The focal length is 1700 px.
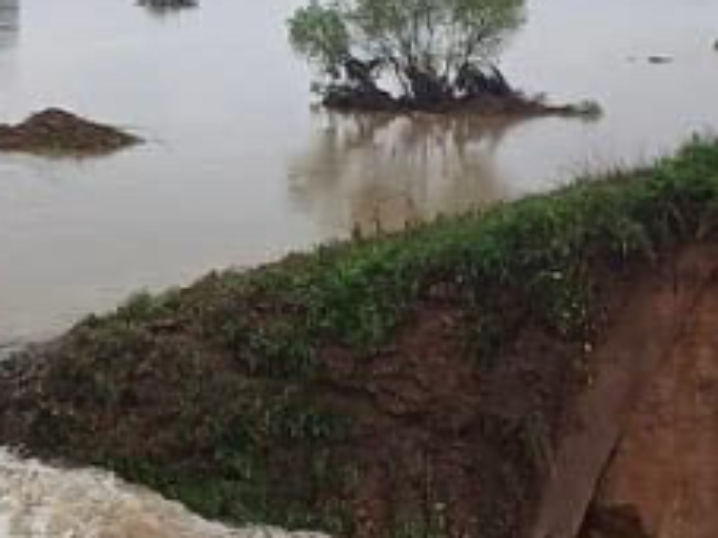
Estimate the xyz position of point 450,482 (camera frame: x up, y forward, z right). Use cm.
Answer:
(-146, 1192, 61)

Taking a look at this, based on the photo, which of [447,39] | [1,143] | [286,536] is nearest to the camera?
[286,536]

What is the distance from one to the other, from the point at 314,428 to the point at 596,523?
2.08 metres

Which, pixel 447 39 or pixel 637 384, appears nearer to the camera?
pixel 637 384

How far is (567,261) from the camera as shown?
12.5 meters

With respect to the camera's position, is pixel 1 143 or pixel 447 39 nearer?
pixel 1 143

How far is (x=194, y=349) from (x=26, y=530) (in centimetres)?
183

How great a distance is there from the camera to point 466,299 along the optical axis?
12470 millimetres

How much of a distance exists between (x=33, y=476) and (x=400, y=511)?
268 cm

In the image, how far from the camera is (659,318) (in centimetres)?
1272

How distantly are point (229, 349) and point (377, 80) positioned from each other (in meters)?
29.2

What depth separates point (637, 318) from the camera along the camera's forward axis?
1268 cm

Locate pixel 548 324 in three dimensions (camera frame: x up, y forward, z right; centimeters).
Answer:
(-39, 1245, 132)

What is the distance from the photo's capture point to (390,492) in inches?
465

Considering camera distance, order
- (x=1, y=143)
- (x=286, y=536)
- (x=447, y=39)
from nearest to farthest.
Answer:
(x=286, y=536) < (x=1, y=143) < (x=447, y=39)

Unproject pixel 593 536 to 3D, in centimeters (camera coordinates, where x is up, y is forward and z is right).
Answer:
(-185, 1228, 159)

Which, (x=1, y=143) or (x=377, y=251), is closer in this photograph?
(x=377, y=251)

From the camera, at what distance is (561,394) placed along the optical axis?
40.4 feet

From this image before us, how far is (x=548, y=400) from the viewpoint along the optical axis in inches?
482

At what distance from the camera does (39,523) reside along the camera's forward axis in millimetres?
11558

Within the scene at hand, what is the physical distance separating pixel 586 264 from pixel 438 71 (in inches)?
1116

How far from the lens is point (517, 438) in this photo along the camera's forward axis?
1211 cm

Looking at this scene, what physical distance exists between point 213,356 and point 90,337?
1224 millimetres
